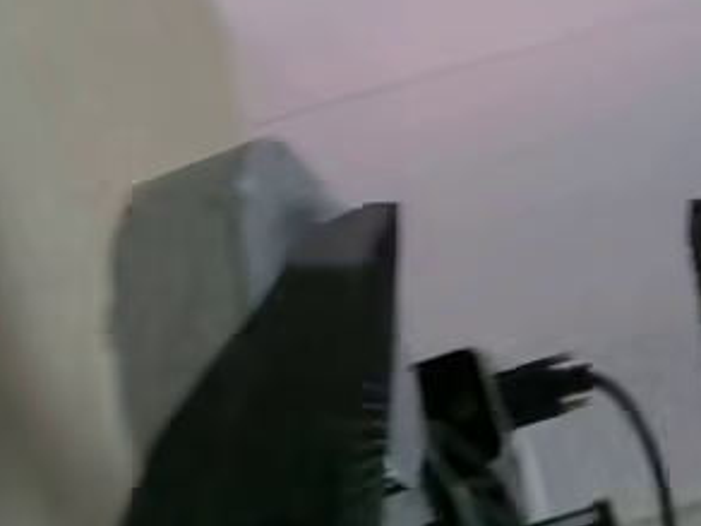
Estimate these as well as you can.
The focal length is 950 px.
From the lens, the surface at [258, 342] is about 0.08 meters away.
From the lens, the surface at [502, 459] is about 0.27 meters away.
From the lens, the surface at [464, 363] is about 0.29 meters away.
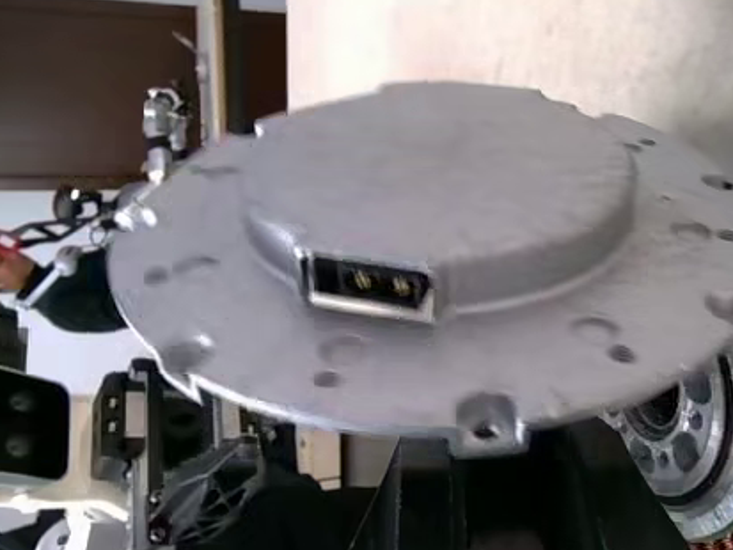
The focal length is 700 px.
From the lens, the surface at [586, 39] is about 0.18 meters away.
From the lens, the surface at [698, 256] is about 0.08 meters away.
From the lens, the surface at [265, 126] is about 0.10 meters away.
